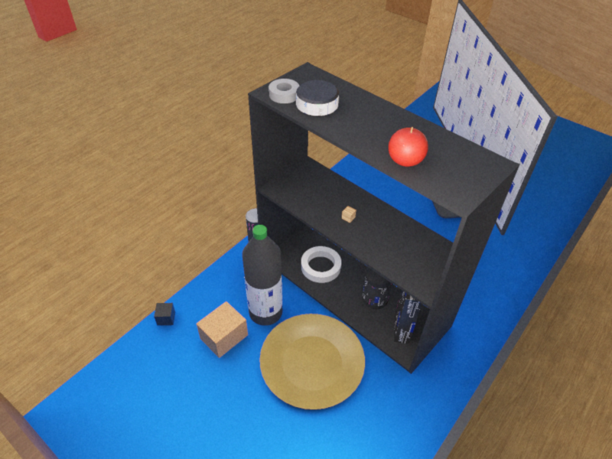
Which of the point at (207, 154) and the monitor at (491, 105) is the camera farther from?
=> point at (207, 154)
how much deeper in the frame is the point at (243, 231) than the box at (222, 329)
Use m. Number only.
=> 1.13
Compare the point at (391, 76) with the point at (85, 271): which one is closer to the camera?
=> point at (85, 271)
What's the depth of the cube at (164, 314) in this frame, in m? Number only.
=> 1.25
The point at (295, 200) — depth, in m? Number only.
=> 1.21
Taking 6.5 metres as the threshold, is the point at (35, 12) beyond it from the camera?
=> no
